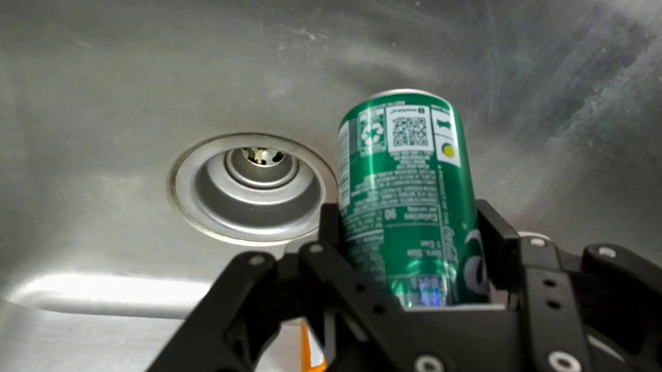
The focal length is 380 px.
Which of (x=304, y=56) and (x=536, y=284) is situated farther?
(x=304, y=56)

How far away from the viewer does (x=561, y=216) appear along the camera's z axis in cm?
22.3

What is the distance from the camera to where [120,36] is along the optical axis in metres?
0.175

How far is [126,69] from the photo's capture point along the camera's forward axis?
7.36 inches

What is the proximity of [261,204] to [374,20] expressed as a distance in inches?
7.23

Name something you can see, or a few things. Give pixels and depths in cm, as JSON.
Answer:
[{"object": "green can", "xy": [409, 201], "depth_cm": 13.5}, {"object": "drain", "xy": [253, 188], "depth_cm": 31.1}]

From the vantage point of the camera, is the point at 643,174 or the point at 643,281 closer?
the point at 643,281

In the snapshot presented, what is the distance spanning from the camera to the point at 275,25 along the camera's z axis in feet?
0.582

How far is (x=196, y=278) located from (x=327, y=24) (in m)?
0.235

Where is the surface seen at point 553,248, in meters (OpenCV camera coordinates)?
(0.068, 0.021, 0.117)

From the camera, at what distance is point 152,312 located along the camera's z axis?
0.307m

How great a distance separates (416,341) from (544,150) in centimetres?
19.4

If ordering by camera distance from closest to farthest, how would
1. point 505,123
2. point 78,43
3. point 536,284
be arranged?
1. point 536,284
2. point 78,43
3. point 505,123

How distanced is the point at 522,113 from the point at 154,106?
0.678ft

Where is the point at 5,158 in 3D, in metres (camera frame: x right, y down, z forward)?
(-0.185, -0.013, 0.212)

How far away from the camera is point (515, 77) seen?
0.664ft

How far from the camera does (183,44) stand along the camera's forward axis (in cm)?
18.1

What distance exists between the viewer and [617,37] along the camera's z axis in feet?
0.599
